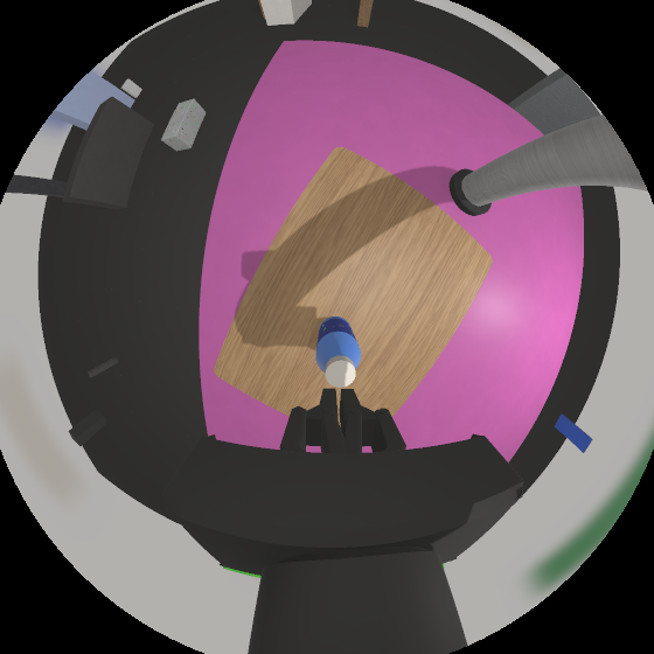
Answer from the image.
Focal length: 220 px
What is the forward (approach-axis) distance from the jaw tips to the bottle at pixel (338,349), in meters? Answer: Roughly 0.097 m
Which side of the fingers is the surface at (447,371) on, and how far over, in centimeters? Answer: 23.1 cm right
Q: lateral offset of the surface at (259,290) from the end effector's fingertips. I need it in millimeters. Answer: 115 mm left
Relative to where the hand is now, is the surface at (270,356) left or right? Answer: Left
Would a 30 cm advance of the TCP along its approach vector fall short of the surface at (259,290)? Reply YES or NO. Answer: NO
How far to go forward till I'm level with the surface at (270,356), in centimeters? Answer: Roughly 22.5 cm
